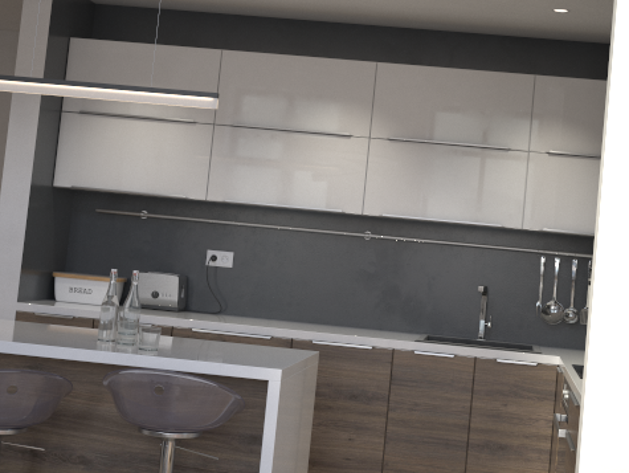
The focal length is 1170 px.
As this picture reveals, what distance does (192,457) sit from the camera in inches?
167

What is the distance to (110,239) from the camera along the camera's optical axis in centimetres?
660

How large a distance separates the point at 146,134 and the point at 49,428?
2276mm

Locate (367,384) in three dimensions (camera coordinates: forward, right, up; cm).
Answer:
(575, 26, -72)

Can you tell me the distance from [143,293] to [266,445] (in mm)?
2525

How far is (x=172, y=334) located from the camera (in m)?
5.91

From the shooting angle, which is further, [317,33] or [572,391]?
[317,33]

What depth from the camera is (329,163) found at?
6090 mm

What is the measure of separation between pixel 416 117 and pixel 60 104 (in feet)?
6.18

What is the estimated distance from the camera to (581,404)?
12.9 ft

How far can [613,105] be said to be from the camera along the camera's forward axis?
3831 millimetres

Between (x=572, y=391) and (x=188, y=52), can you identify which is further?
(x=188, y=52)

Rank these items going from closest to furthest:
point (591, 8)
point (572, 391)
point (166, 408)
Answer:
point (166, 408)
point (572, 391)
point (591, 8)

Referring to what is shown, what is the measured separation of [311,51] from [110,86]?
6.92 feet

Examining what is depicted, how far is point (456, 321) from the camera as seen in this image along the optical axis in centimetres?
628

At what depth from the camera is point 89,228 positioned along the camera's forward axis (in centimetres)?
662

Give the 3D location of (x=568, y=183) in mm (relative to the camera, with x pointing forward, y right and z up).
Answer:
(5889, 1293, 268)

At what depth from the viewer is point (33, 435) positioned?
4.33 metres

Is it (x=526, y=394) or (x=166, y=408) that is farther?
(x=526, y=394)

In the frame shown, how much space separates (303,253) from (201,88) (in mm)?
1045

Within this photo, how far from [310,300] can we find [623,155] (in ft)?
9.37

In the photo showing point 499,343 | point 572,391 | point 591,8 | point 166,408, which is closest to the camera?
point 166,408

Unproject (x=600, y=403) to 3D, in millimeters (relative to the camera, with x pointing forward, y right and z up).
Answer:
(3820, 937, -548)
